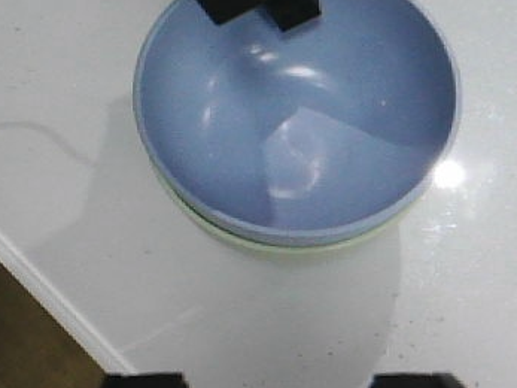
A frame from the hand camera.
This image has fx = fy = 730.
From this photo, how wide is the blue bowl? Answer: 0.137 m
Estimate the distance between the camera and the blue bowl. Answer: 0.382 m
